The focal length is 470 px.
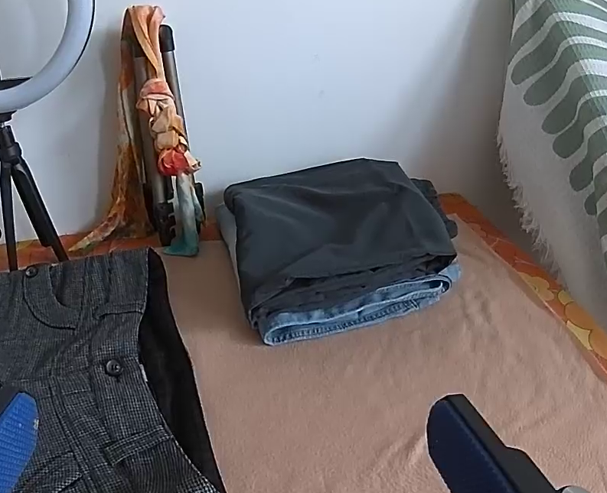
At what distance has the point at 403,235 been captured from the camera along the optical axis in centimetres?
50.4

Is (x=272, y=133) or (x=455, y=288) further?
(x=272, y=133)

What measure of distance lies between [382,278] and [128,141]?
0.38 meters

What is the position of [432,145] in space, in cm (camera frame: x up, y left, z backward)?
(16.7, -21.7, -75.8)

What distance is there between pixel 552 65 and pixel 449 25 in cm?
17.3

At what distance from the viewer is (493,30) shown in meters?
0.68

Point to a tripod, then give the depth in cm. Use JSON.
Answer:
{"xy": [8, 152], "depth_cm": 50.2}

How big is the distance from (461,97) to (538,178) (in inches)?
7.57

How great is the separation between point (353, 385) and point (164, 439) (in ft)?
0.59

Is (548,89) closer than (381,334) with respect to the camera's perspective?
No

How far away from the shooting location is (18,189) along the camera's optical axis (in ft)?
1.75

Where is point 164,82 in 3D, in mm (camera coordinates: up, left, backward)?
(195, 158, -519)

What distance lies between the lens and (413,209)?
52.9 cm

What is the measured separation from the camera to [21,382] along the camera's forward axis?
1.202 feet

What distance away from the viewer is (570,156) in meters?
0.59

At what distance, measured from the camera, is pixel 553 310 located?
51.6cm

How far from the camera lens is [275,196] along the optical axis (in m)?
0.58

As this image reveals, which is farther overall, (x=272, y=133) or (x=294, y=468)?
(x=272, y=133)
